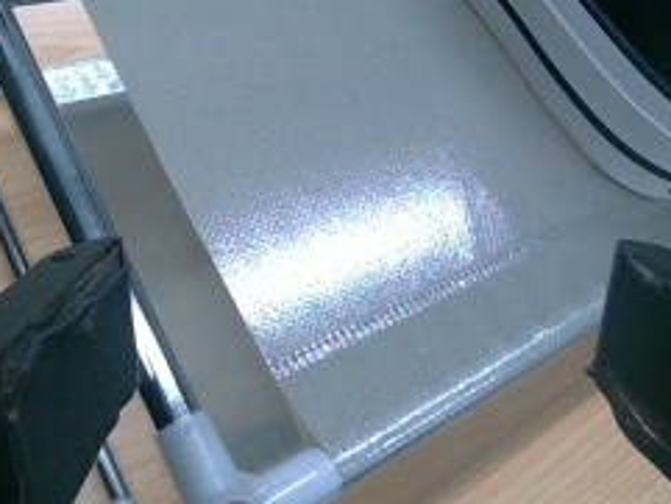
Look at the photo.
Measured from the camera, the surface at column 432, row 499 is 32.9 cm away.
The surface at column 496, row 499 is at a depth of 34.2 cm.
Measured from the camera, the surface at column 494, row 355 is 14.6 cm away.
